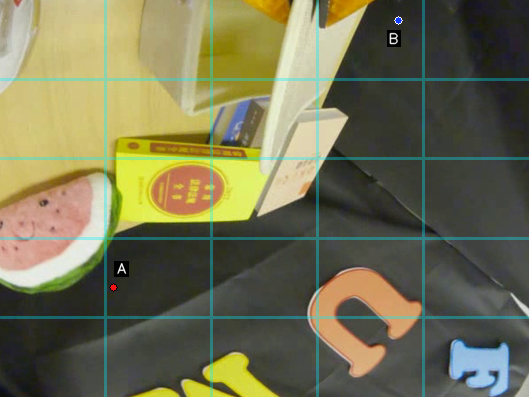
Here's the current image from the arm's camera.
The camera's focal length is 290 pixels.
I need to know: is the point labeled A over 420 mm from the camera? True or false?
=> True
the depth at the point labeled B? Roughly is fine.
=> Around 713 mm
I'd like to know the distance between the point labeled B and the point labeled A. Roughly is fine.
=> Around 1261 mm
